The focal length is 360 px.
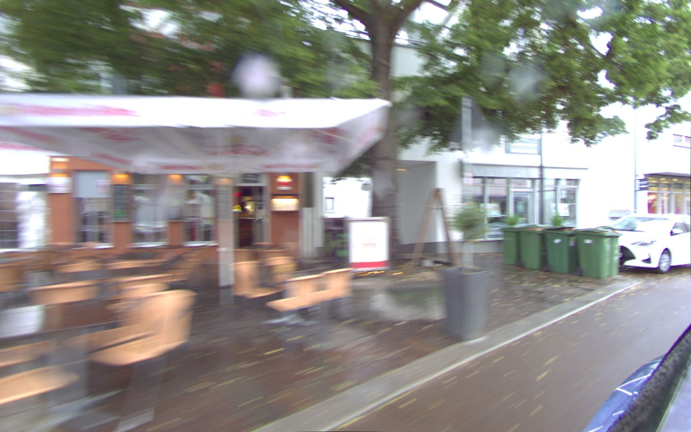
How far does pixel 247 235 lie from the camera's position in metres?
14.1

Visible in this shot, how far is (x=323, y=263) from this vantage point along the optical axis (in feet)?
23.4

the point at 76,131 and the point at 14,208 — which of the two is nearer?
the point at 76,131

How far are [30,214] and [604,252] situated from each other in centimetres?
1425

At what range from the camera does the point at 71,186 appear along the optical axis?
30.3ft

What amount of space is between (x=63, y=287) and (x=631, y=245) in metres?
14.5

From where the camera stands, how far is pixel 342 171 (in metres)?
6.59

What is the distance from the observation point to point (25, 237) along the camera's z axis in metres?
9.43

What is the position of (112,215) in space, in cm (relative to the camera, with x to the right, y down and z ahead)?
(-598, 8, 935)

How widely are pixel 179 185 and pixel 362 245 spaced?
646 centimetres

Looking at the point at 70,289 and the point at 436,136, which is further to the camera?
the point at 70,289

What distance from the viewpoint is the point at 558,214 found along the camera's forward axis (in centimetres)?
1331

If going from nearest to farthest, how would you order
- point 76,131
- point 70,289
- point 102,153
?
point 76,131
point 102,153
point 70,289

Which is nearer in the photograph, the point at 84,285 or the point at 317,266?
the point at 317,266

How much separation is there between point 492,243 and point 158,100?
12.0 metres

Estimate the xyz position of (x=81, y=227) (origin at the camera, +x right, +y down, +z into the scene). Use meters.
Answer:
(-7.18, 0.41, 9.90)

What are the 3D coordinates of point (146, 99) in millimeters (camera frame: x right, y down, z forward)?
(-1840, -1026, 3380)

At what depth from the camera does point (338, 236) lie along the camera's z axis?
596cm

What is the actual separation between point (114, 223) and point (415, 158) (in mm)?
9053

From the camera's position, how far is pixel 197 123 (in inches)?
135

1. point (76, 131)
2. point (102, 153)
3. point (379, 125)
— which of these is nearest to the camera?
point (379, 125)

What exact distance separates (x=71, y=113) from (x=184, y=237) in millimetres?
6882

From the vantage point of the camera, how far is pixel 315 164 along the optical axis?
7.60 metres
